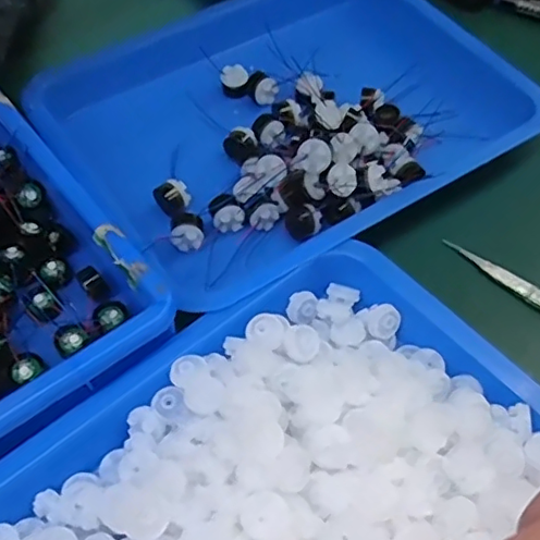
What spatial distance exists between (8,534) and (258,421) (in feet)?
0.447

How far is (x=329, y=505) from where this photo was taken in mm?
276

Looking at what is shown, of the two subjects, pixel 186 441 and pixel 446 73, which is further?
pixel 446 73

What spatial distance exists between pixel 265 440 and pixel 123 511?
0.237 ft

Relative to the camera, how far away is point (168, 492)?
283 millimetres

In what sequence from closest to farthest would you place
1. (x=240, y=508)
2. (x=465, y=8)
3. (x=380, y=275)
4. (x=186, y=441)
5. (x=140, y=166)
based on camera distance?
(x=240, y=508) < (x=186, y=441) < (x=380, y=275) < (x=140, y=166) < (x=465, y=8)

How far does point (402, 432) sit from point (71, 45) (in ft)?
1.498

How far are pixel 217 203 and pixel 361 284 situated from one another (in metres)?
0.114

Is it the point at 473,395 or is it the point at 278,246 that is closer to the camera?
the point at 473,395

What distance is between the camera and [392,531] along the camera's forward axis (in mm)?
263

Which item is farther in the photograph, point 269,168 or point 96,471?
point 269,168

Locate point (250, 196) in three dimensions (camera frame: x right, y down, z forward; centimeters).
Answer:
(-1.1, -4.8, 42.4)

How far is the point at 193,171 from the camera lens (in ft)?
1.518

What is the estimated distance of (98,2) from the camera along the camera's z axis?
0.605 metres

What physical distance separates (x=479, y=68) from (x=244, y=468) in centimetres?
36.5

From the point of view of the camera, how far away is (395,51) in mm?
518

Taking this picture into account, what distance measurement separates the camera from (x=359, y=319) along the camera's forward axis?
1.197 ft

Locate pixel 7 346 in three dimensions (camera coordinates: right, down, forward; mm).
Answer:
(-149, 45, 366)

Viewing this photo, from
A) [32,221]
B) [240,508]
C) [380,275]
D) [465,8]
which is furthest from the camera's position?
[465,8]

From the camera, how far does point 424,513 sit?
0.268m

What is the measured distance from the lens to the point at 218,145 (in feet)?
1.547

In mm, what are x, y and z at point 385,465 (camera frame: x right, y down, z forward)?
(54, 91, 278)

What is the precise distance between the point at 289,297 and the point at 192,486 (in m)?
0.134
